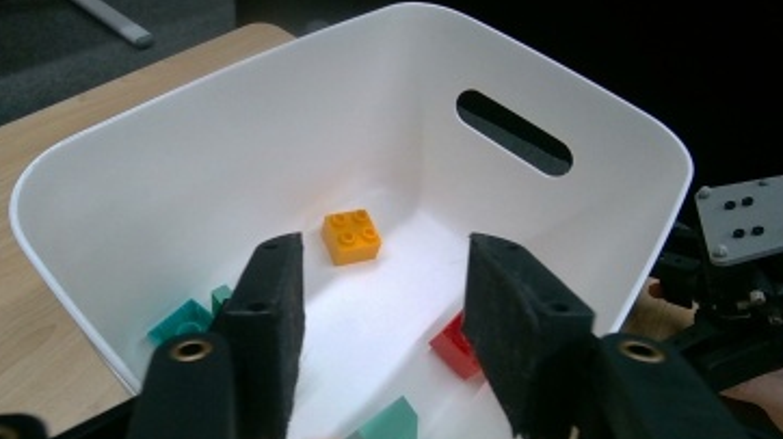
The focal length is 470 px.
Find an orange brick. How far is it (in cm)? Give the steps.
Position in the image: (351, 236)
Endpoints: (326, 241), (377, 231)
Size in the image = sqrt((377 - 326)^2 + (241 - 231)^2) = 52 px
Real size ≈ 3.6 cm
Depth = focal length * real size / size in the image = 470 * 3.6 / 52 = 32.5 cm
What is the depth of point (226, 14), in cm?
173.4
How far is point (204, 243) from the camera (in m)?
0.265
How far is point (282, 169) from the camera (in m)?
0.281
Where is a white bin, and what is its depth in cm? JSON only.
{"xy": [314, 132], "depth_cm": 28.5}
